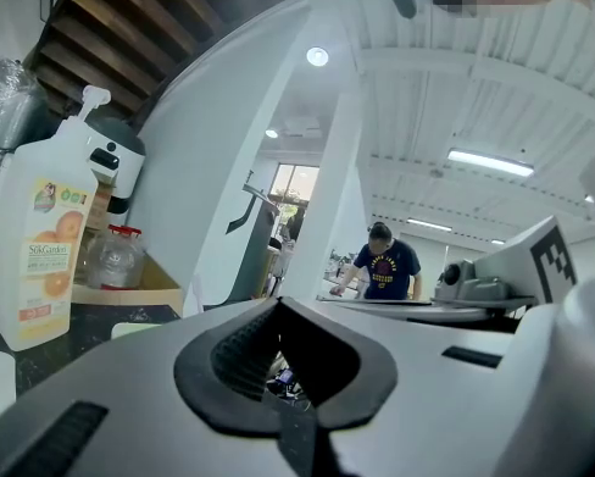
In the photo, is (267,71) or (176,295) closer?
(176,295)

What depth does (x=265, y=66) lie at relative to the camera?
0.71 metres

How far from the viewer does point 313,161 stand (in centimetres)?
429.3

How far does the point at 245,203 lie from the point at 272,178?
4.19m

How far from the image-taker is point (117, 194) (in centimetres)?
73.2

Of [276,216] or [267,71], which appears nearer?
[267,71]

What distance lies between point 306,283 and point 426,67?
1.95 metres

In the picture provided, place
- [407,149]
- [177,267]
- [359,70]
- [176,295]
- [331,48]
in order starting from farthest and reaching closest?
[407,149] → [359,70] → [331,48] → [177,267] → [176,295]

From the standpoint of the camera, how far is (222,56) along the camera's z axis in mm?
962

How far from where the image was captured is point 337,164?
1.38 metres

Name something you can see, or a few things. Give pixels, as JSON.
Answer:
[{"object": "soap bottle", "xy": [38, 248]}]

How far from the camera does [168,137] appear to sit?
0.94 metres

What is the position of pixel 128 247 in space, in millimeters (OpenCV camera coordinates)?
(-759, 63, 644)

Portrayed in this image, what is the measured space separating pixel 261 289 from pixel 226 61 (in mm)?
1838

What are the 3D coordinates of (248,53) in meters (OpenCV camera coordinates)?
(-0.303, -1.217, 0.824)

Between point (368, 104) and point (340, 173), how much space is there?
124.8cm

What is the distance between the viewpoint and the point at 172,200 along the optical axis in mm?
762

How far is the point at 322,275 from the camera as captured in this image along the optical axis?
4.622ft
